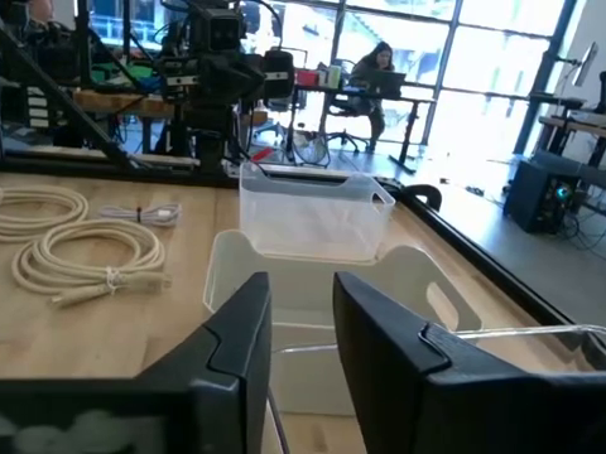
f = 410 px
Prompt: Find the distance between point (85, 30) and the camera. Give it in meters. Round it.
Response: Depth: 1.65 meters.

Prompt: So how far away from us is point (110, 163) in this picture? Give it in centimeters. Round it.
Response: Somewhere near 70 centimeters.

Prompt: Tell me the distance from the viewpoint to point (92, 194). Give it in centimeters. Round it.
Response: The depth is 61 centimeters.

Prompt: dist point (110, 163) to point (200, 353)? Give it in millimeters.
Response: Just about 721 millimeters.

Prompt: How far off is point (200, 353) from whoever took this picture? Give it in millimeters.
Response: That's 64 millimeters.

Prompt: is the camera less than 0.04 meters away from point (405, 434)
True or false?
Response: False.

